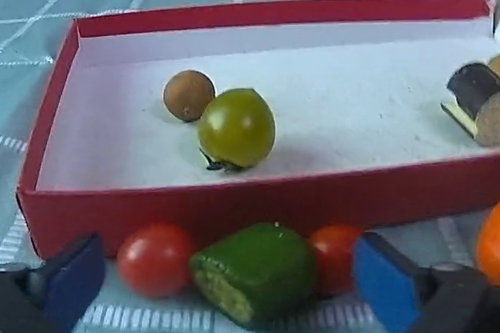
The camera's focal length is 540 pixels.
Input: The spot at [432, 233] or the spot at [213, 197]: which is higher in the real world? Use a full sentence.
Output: The one that's higher is the spot at [213, 197].
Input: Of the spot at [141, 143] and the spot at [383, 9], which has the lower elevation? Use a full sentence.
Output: Of the spot at [141, 143] and the spot at [383, 9], the spot at [141, 143] is lower.
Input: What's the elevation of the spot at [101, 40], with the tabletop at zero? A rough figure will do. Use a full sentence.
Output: The spot at [101, 40] is 16 millimetres above the tabletop.
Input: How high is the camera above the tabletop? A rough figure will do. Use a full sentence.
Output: The camera is 142 millimetres above the tabletop.
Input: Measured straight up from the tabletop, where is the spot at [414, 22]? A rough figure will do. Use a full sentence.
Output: Measured up from the tabletop, the spot at [414, 22] is at 17 millimetres.
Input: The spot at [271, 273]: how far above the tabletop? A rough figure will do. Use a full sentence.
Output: Measured up from the tabletop, the spot at [271, 273] is at 24 millimetres.
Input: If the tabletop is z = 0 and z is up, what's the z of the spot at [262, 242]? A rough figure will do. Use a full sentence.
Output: Measured up from the tabletop, the spot at [262, 242] is at 27 millimetres.
